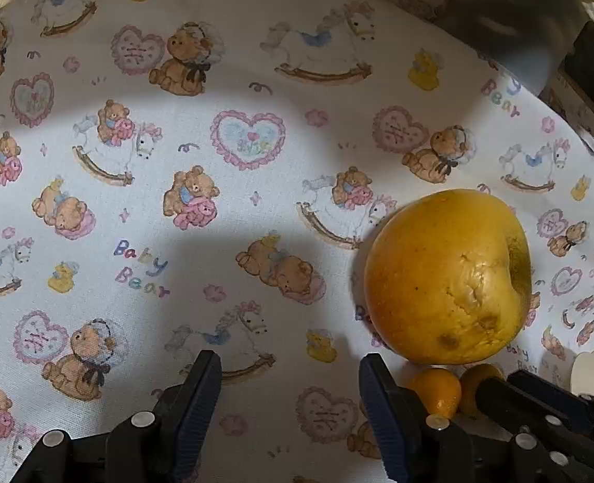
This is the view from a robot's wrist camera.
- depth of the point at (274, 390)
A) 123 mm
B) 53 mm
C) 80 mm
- A) 123 mm
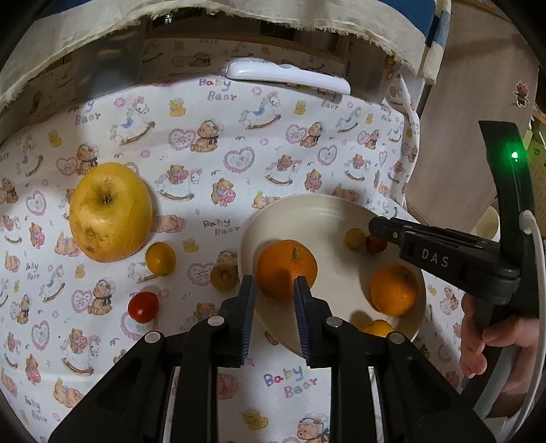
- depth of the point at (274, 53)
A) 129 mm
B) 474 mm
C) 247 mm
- C) 247 mm
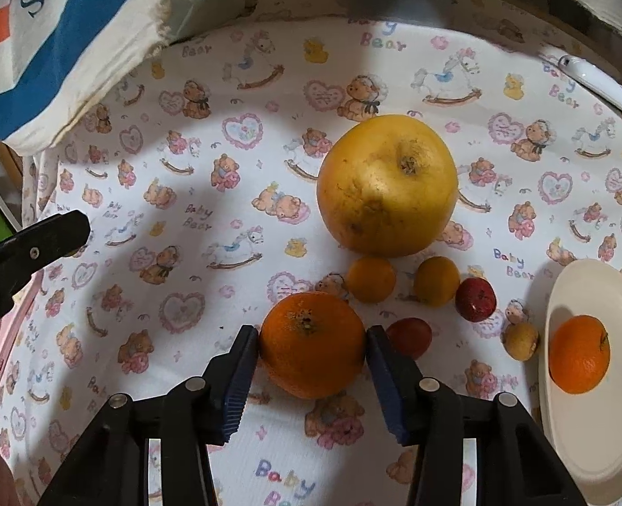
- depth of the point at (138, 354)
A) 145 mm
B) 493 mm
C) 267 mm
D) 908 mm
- A) 145 mm
